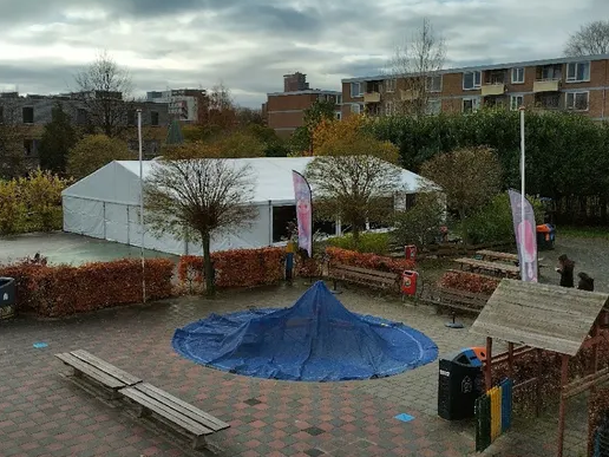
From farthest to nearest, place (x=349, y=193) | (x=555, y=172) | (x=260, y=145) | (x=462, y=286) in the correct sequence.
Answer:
(x=260, y=145)
(x=555, y=172)
(x=349, y=193)
(x=462, y=286)

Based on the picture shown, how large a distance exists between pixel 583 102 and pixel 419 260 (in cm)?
3647

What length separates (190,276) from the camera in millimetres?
17503

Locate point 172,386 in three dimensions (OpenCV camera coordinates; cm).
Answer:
(-219, 263, 1070)

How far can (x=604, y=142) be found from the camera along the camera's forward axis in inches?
1278

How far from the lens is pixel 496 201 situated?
87.5ft

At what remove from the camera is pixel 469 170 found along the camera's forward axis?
23.1m

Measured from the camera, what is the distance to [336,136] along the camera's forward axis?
3725 centimetres

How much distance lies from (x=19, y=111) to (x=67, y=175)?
644 inches

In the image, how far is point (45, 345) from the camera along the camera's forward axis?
12698 millimetres

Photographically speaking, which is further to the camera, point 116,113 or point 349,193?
point 116,113

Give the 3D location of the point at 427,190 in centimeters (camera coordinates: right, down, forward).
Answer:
(464, -144, 2510)

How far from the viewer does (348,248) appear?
72.2 ft

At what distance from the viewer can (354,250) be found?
20.7 m

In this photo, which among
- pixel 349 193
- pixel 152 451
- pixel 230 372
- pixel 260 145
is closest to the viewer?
pixel 152 451

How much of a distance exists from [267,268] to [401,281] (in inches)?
150

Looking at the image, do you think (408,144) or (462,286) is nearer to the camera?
(462,286)

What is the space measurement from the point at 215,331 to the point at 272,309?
235 centimetres

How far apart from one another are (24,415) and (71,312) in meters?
5.72

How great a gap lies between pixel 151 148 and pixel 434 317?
154 ft

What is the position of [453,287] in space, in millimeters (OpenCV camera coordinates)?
(3522, 1397, 15820)

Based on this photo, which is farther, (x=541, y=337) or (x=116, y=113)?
(x=116, y=113)

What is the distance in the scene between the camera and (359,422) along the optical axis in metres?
9.60
